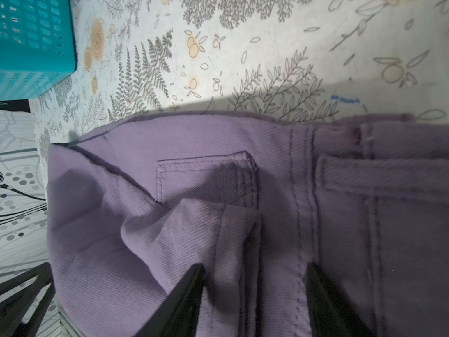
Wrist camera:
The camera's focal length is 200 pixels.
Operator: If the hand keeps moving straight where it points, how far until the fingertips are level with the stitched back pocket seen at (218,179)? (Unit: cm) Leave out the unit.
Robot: 5.4
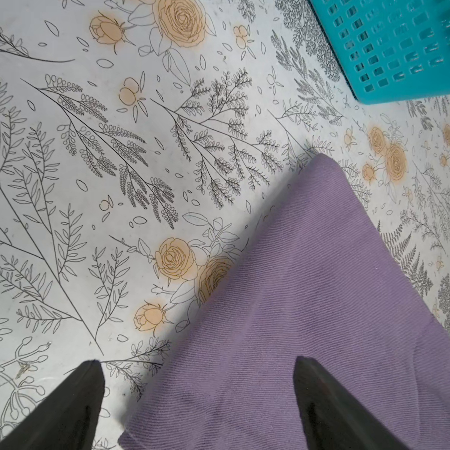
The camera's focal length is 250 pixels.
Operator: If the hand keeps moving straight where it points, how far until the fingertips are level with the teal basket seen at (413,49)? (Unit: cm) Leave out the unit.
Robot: 17.0
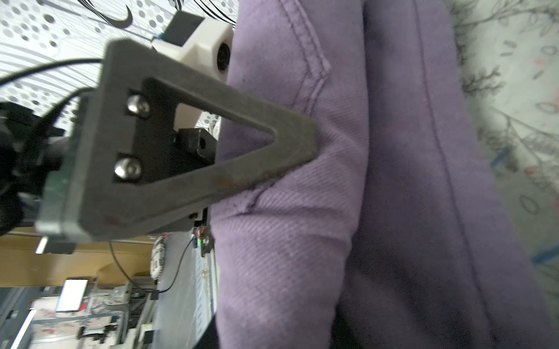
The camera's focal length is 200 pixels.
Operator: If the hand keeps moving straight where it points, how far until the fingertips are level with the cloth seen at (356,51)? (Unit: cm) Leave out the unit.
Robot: 4.3
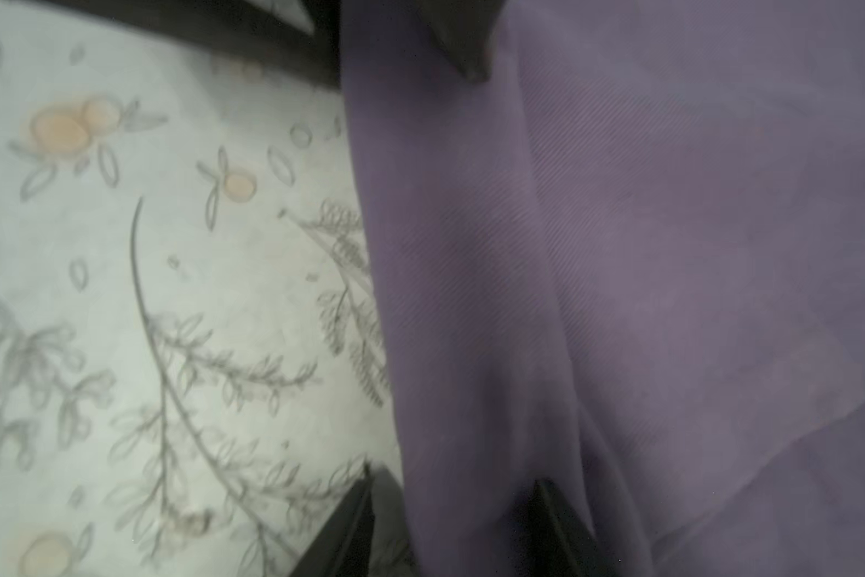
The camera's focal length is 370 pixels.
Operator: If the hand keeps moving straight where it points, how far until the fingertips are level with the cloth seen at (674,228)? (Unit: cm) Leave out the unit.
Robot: 4.7
